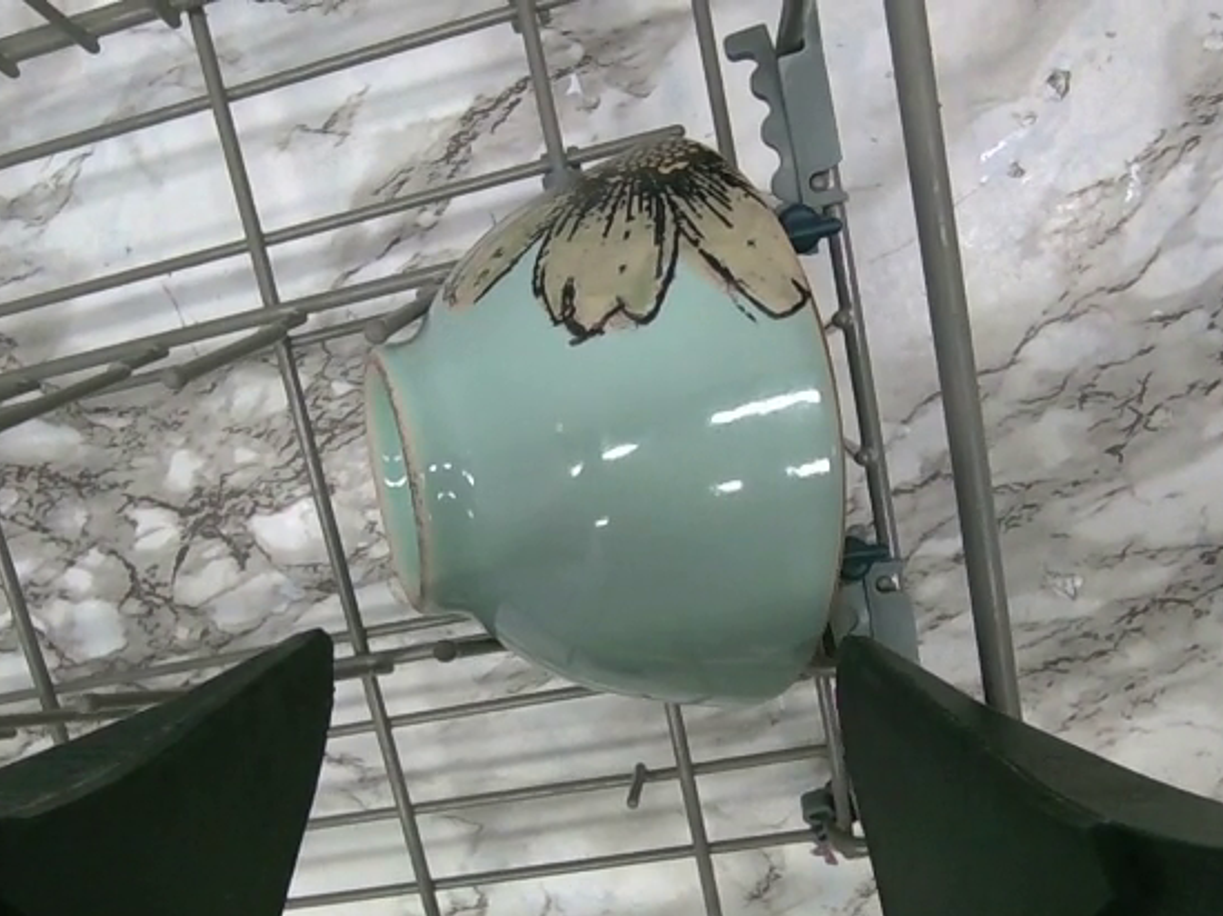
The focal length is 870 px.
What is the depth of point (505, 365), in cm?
14.2
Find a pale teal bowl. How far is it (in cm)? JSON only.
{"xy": [608, 432], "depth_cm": 14.0}
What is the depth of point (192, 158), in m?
0.277
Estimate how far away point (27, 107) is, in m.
0.280
